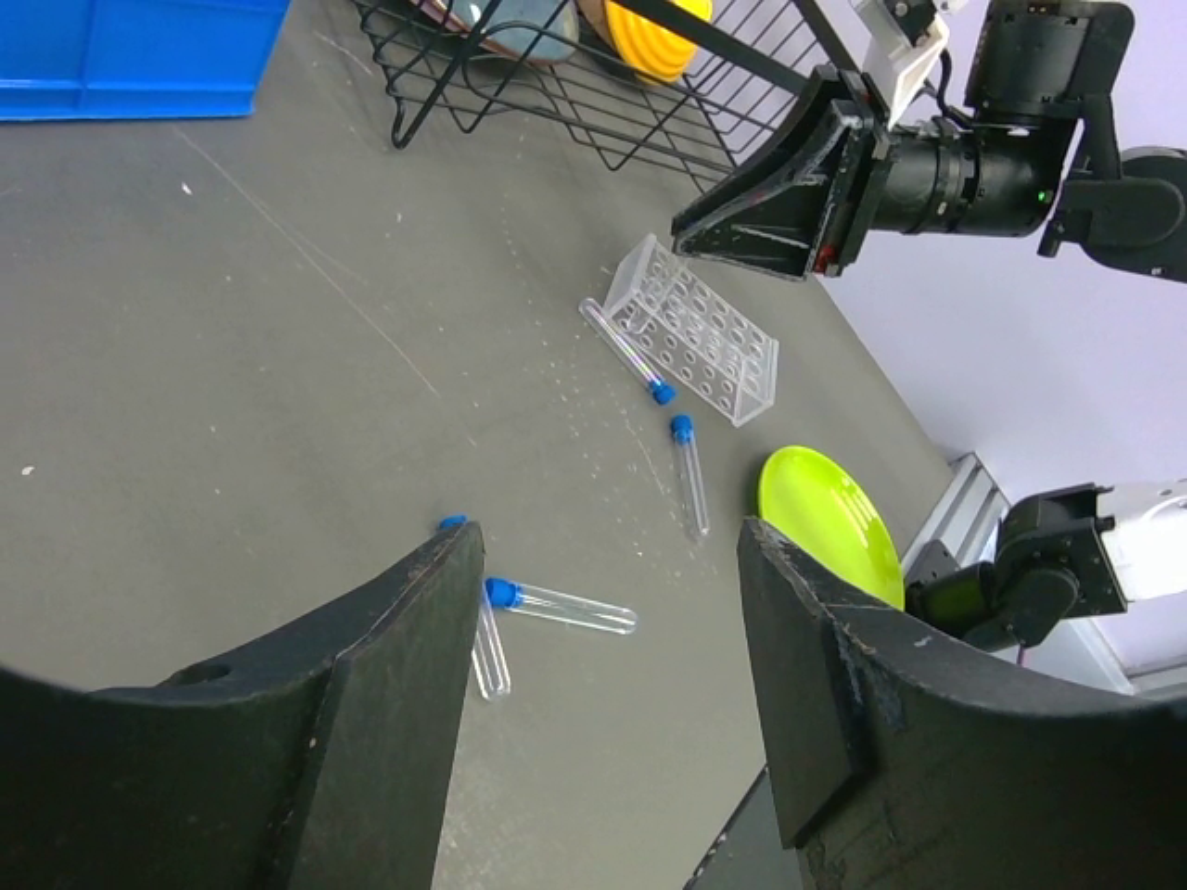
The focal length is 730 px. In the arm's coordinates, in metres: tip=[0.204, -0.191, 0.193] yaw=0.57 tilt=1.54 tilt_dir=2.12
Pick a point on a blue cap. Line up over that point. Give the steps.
Blue cap: pixel (505, 594)
Spot straight below the gripper: (323, 741)
Error right in the image ≈ 0.064 m
Error up in the image ≈ 0.075 m
Image right, in the arm's axes = (cos(yaw), sin(yaw)) = (cos(0.57), sin(0.57)) = (0.842, 0.540)
Image up, in the arm's axes = (-sin(yaw), cos(yaw)) = (-0.540, 0.842)
Move = error right × image right + error up × image up = 0.064 × (0.842, 0.540) + 0.075 × (-0.540, 0.842) = (0.013, 0.098) m
New position = tip + move = (0.204, -0.191) + (0.013, 0.098) = (0.217, -0.093) m
Distance to move = √(0.013² + 0.098²) = 0.099 m
Lined up already (within 0.02 m)? 0.099 ≥ 0.02, so no
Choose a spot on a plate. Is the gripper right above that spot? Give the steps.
Plate: pixel (809, 499)
Spot straight below the gripper: (323, 741)
Error right in the image ≈ 0.308 m
Error up in the image ≈ 0.224 m
Image right, in the arm's axes = (cos(yaw), sin(yaw)) = (cos(0.57), sin(0.57)) = (0.842, 0.540)
Image up, in the arm's axes = (-sin(yaw), cos(yaw)) = (-0.540, 0.842)
Move = error right × image right + error up × image up = 0.308 × (0.842, 0.540) + 0.224 × (-0.540, 0.842) = (0.138, 0.355) m
New position = tip + move = (0.204, -0.191) + (0.138, 0.355) = (0.342, 0.164) m
Distance to move = √(0.138² + 0.355²) = 0.381 m
Lined up (within 0.02 m)? 0.381 ≥ 0.02, so no
